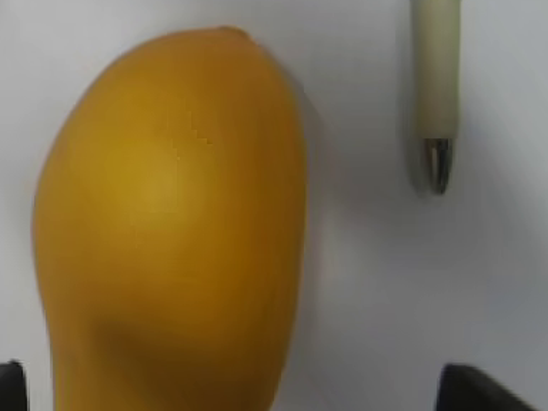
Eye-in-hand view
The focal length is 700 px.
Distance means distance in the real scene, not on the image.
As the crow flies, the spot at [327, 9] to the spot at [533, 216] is 0.085 meters.
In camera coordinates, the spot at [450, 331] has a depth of 0.218 meters.
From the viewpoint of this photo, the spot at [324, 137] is 0.204 meters away.
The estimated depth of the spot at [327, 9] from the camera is 0.197 meters.
